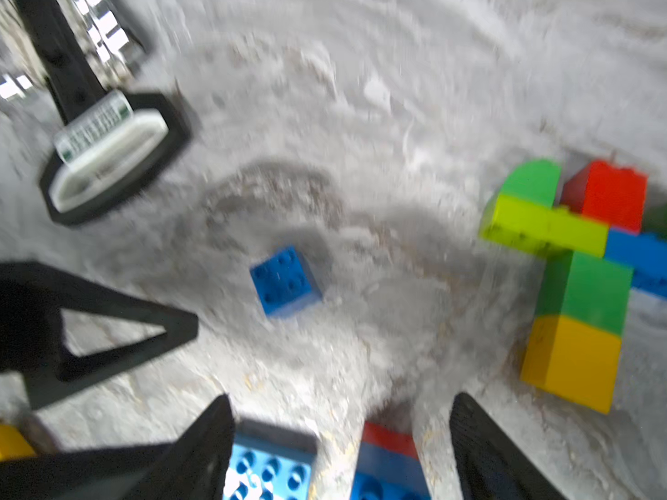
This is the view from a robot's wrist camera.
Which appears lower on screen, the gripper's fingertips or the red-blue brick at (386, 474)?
the red-blue brick at (386, 474)

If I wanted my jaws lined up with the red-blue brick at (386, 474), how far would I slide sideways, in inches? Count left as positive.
-0.7

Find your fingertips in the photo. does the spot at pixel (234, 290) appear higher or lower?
higher

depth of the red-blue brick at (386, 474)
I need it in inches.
5.2

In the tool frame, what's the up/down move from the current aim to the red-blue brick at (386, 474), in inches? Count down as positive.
2.1

